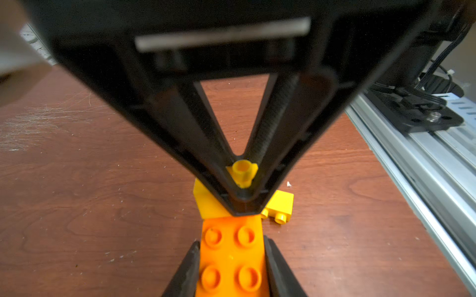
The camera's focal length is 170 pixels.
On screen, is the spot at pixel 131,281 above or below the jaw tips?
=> below
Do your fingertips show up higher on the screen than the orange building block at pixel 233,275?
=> yes
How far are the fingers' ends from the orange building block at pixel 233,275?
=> 1.7 centimeters
